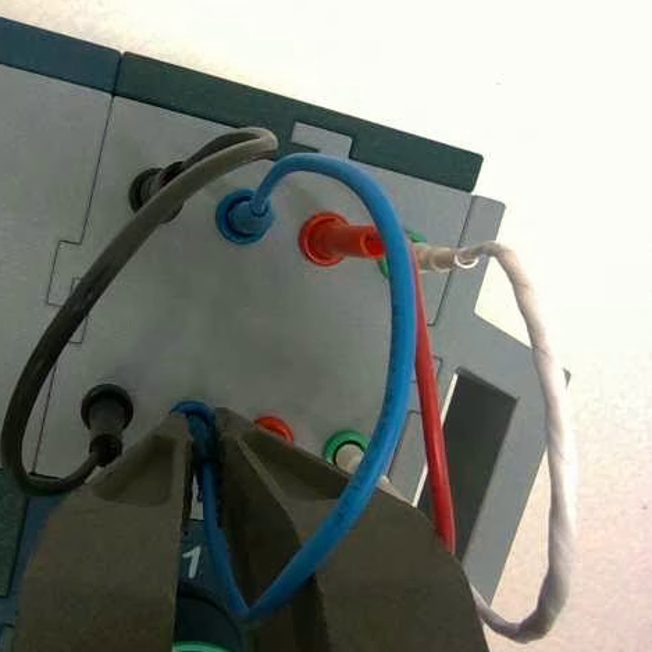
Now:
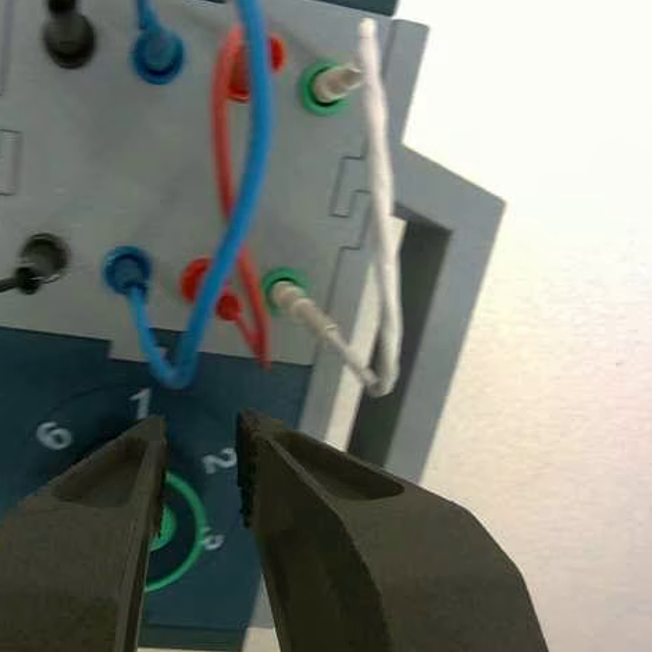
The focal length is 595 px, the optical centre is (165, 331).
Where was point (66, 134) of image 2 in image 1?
[142, 286]
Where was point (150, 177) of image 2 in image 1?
[224, 333]
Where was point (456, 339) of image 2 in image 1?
[517, 508]
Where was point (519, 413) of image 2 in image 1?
[545, 553]
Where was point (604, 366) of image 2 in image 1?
[630, 509]
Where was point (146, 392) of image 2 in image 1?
[198, 551]
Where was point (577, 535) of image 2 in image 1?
out of view
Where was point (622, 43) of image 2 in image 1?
[650, 202]
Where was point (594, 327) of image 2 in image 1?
[621, 469]
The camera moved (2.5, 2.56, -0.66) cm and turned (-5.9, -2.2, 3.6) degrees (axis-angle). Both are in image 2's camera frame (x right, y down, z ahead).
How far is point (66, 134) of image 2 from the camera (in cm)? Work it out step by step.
Match in image 1: (142, 286)
Lens distortion: small
Without the rotation = (142, 286) rotated by (5.9, 2.2, -3.6) degrees = (160, 225)
Parallax in x = 160 − 66 = 94 px
Pixels from centre = 160 − 165 = -5 px
Depth = (focal length × move right − pixels from centre × move ahead) ÷ parallax = (595 × 2.5 − (-5) × (-0.66)) ÷ 94 = (1487.5 − 3.3) ÷ 94 = 1484.2 ÷ 94 = 15.8 cm
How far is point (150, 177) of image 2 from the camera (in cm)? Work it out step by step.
Match in image 1: (224, 333)
Lens distortion: small
Without the rotation = (224, 333) rotated by (5.9, 2.2, -3.6) degrees = (246, 267)
Parallax in x = 246 − 150 = 96 px
Pixels from centre = 246 − 165 = 81 px
Depth = (focal length × move right − pixels from centre × move ahead) ÷ parallax = (595 × 2.5 − 81 × (-0.66)) ÷ 96 = (1487.5 − (-53.46)) ÷ 96 = 1540.96 ÷ 96 = 16.1 cm
